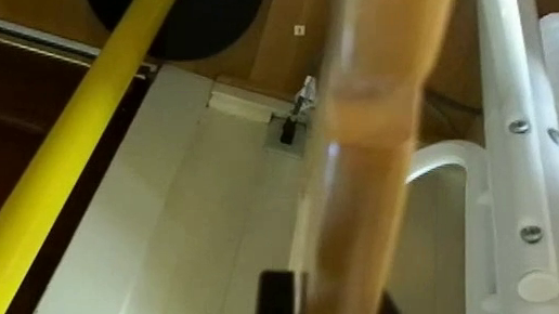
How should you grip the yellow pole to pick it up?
Close firmly around its shaft.
Where along the depth axis is the point at [542, 211], counting from the camera? Use feet.
Around 1.2 feet.
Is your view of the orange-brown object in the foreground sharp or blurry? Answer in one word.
Blurry
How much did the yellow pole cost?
I can't tell the yellow pole's price from a photo.
Which sits closer to the camera, point [165, 252] or point [142, 112], in this frame?
It looks like point [165, 252] is nearer.
